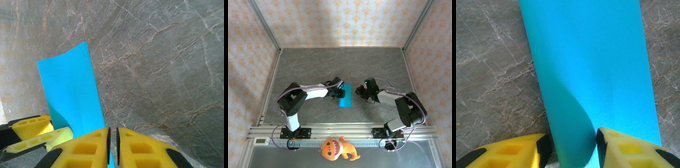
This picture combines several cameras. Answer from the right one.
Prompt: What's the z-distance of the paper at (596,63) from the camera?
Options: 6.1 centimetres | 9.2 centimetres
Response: 9.2 centimetres

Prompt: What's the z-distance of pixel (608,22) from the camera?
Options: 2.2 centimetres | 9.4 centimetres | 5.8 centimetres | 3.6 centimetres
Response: 9.4 centimetres

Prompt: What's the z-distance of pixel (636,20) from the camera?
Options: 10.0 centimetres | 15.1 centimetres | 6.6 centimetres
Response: 10.0 centimetres

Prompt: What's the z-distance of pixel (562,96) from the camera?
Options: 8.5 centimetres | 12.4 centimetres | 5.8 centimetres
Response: 8.5 centimetres

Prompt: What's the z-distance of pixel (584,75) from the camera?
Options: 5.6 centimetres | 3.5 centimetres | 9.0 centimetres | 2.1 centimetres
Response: 9.0 centimetres

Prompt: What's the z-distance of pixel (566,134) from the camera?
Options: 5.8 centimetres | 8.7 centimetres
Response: 8.7 centimetres

